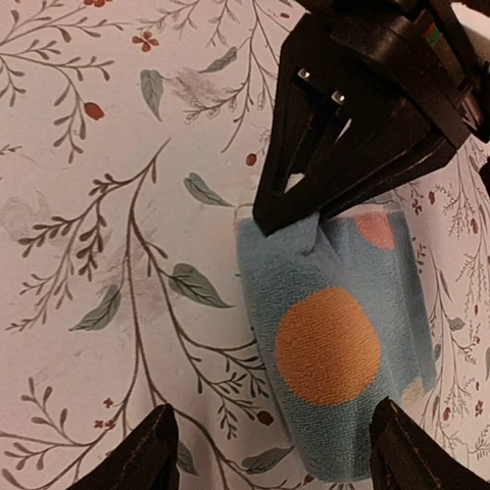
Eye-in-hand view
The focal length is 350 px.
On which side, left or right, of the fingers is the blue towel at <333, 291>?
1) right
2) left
1)
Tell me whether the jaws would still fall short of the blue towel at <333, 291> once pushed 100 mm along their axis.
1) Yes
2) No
2)
